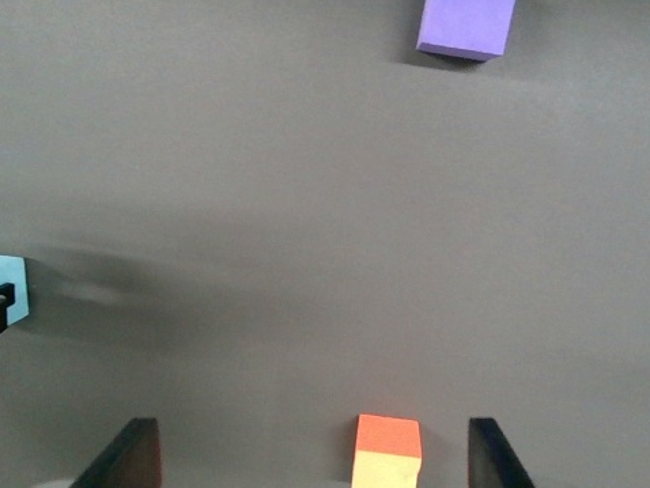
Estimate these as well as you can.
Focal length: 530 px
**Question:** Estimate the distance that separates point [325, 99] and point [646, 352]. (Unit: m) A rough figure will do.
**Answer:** They're about 0.38 m apart.

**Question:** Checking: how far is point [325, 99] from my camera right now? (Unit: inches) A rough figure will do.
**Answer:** Maybe 18 in.

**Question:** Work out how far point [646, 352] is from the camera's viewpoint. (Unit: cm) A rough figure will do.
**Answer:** 49 cm or so.

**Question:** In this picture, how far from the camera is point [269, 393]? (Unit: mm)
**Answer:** Its depth is about 542 mm.

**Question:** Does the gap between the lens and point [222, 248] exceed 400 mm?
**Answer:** Yes

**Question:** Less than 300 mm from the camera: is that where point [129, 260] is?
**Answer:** No

